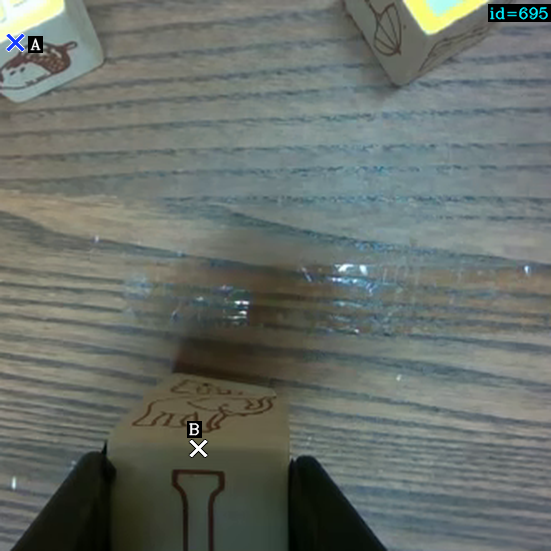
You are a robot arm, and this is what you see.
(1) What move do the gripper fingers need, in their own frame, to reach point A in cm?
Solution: left: 4.9, then up: 7.1, then forward: 6.9
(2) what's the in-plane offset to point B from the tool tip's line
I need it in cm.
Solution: left: 0.3, then up: 1.3
